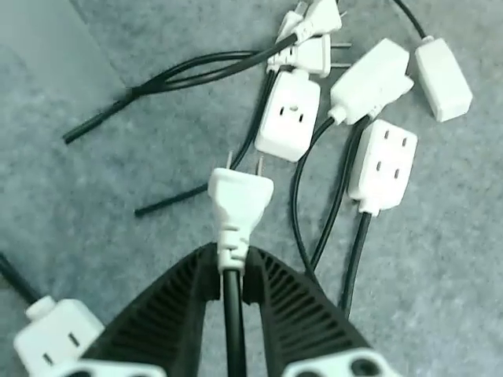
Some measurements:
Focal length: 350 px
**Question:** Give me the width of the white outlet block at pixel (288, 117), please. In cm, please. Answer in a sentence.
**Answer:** Width-wise, the white outlet block at pixel (288, 117) comes in at 3 centimetres.

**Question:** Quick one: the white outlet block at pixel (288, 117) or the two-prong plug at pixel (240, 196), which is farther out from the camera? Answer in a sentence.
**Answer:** As for the two-prong plug at pixel (240, 196) and the white outlet block at pixel (288, 117), the farther away is the white outlet block.

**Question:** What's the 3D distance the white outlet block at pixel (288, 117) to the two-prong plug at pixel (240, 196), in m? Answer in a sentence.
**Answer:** The distance separating the white outlet block at pixel (288, 117) and the two-prong plug at pixel (240, 196) is roughly 0.08 metres.

